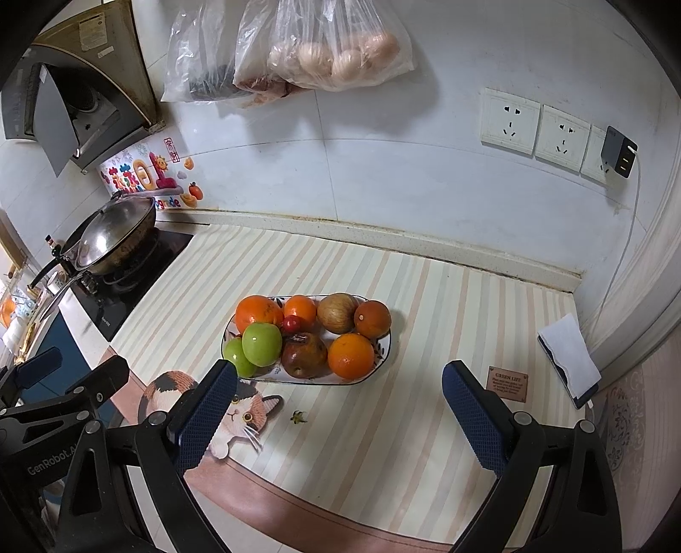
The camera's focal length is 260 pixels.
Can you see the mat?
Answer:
yes
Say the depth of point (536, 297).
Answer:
41.0 cm
